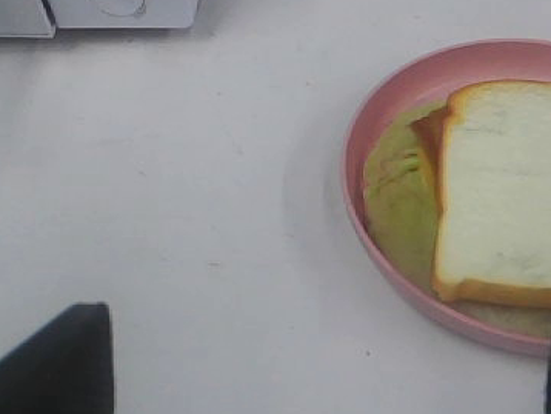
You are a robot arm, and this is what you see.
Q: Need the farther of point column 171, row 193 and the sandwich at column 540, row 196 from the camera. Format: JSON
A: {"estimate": "point column 171, row 193"}
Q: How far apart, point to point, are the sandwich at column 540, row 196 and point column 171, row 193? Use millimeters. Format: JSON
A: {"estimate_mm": 209}
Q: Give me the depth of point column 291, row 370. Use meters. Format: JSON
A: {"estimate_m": 0.382}
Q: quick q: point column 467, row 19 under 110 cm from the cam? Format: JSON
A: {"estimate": true}
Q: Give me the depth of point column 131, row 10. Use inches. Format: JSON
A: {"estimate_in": 20.1}
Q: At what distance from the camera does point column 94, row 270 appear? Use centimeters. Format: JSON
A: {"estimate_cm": 42.9}
